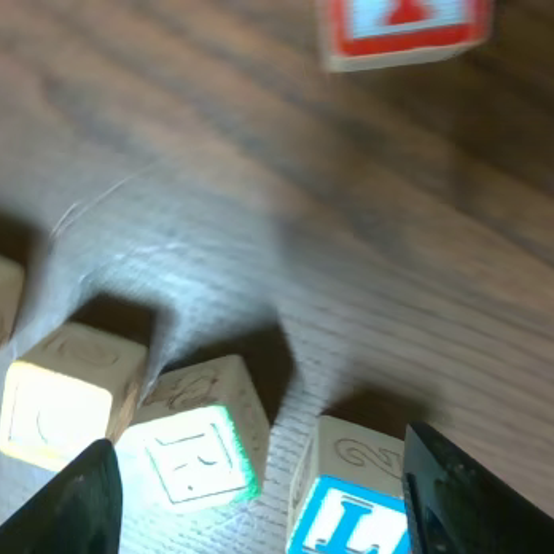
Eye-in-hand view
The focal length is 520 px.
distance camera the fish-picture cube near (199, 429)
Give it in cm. The fish-picture cube near (199, 429) sits about 13.5 centimetres away.
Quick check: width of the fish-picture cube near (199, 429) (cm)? Looks like 3.9 centimetres.
